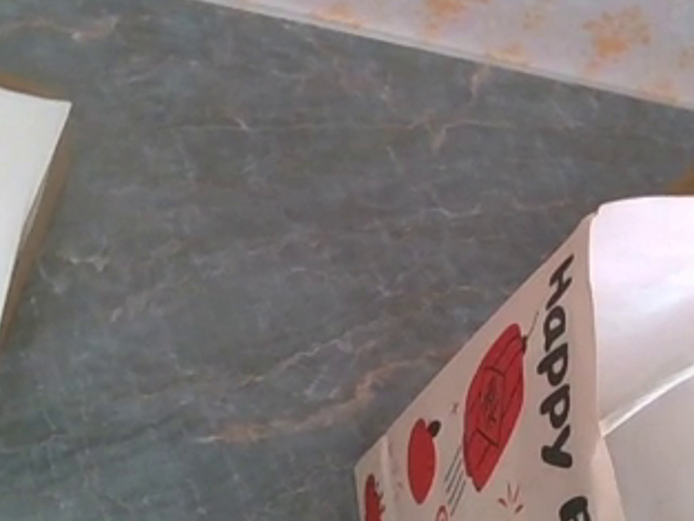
Pixel (296, 60) vs pixel (127, 167), which is nearer the lens?
Pixel (127, 167)

From where the camera is, is pixel (499, 424) the more distant one compared to pixel (562, 120)? True or false?
False

What distance separates pixel (692, 1) from the camera, in centimeters? A rough figure will do.
65 cm

What's the distance from my viewpoint to pixel (136, 158), in centimeters? A rough figure will do.
54 cm

